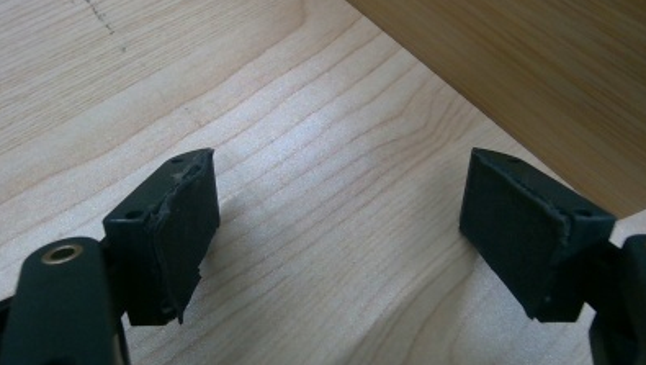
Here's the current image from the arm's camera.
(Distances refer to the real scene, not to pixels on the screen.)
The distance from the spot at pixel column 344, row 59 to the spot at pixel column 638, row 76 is 82 mm.
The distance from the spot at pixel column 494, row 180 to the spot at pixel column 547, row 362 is 48 mm.
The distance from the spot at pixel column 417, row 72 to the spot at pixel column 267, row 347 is 101 mm.
